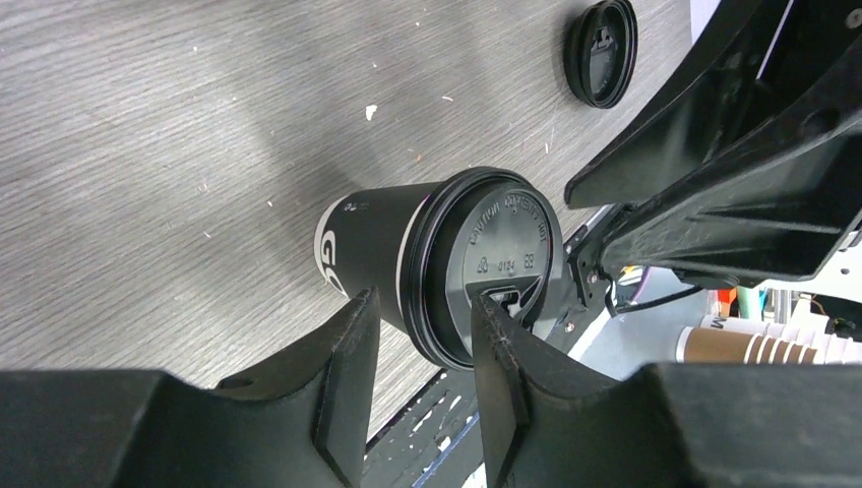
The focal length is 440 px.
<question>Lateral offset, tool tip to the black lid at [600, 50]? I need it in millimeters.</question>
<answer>Right: 155 millimetres</answer>
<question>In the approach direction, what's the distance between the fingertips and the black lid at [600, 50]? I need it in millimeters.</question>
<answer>304 millimetres</answer>
